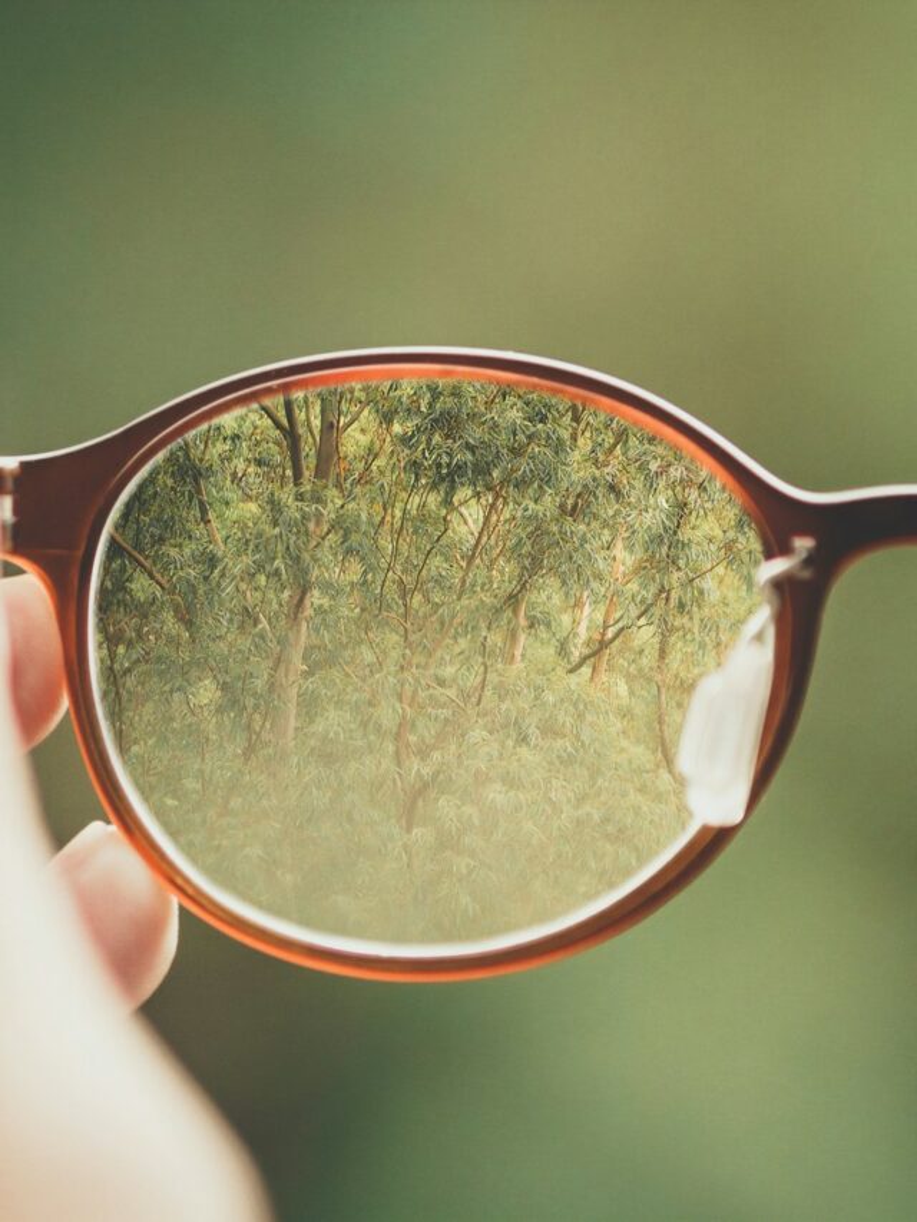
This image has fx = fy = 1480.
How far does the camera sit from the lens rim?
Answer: about 10.4 centimetres
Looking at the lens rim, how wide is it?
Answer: about 5.3 centimetres
